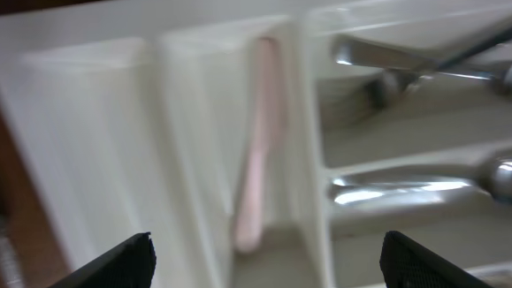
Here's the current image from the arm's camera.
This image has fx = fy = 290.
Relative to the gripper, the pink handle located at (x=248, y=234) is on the left.
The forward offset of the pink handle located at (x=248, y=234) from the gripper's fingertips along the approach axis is 0.12 m.
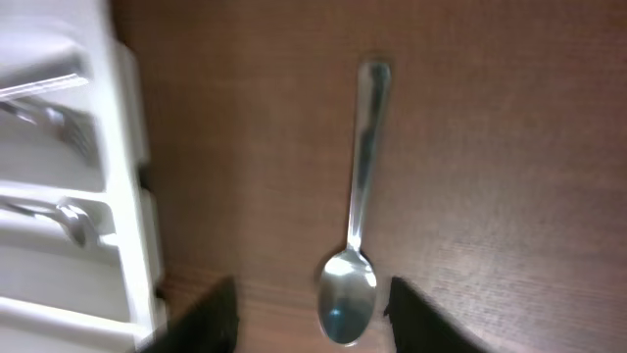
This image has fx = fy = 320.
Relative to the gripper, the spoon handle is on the right.
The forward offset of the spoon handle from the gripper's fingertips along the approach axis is 0.12 m.
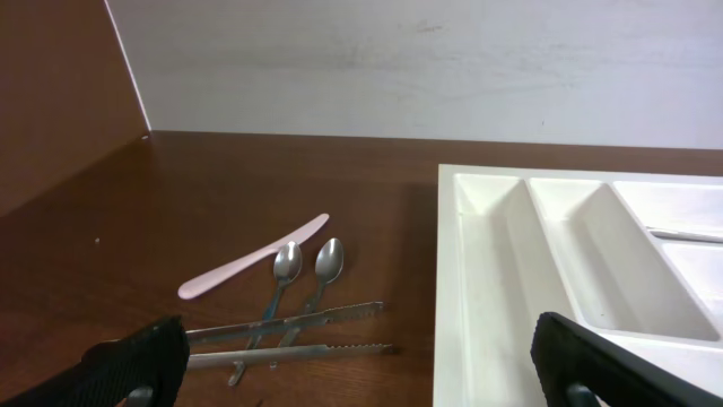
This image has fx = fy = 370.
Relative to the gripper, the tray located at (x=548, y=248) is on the right.
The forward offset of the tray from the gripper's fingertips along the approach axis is 0.19 m.
